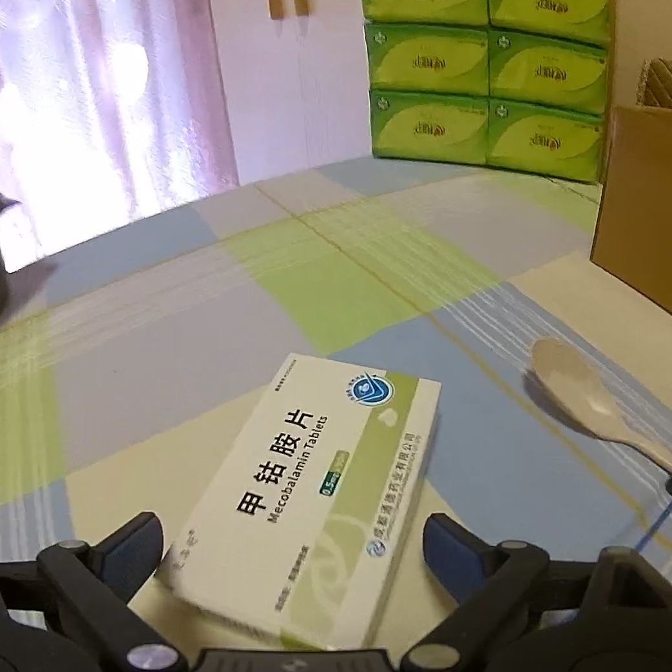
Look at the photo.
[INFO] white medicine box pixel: <305, 501>
